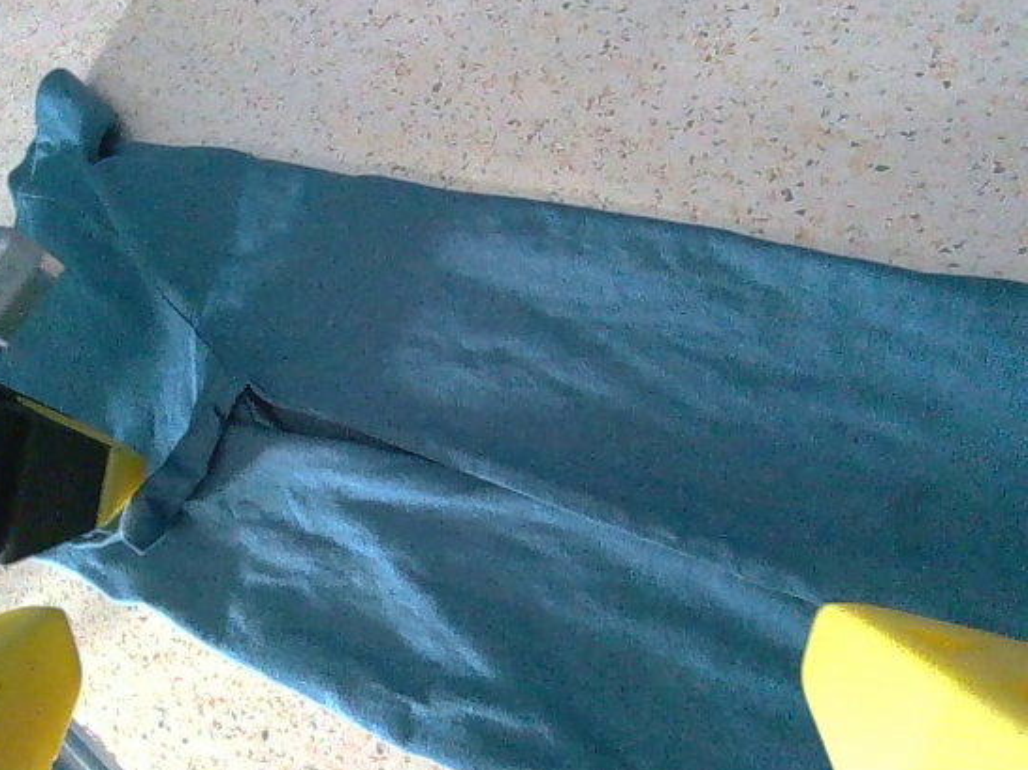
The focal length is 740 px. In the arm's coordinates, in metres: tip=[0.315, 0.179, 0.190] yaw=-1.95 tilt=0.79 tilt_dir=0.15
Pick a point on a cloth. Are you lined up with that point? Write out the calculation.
Cloth: at (520, 479)
Where the gripper would land, going straight down: (676, 563)
Gap right in the picture ≈ -0.055 m
Gap up in the picture ≈ 0.030 m
Picture right, in the arm's axes = (cos(yaw), sin(yaw)) = (cos(-1.95), sin(-1.95)) = (-0.370, -0.929)
Picture up, in the arm's axes = (-sin(yaw), cos(yaw)) = (0.929, -0.370)
Move = gap right × picture right + gap up × picture up = -0.055 × (-0.370, -0.929) + 0.030 × (0.929, -0.370) = (0.048, 0.040) m
Goal = tip + move = (0.315, 0.179) + (0.048, 0.040) = (0.363, 0.219) m
Distance to move = √(0.048² + 0.040²) = 0.062 m
Lined up (within 0.02 m)? 0.062 ≥ 0.02, so no
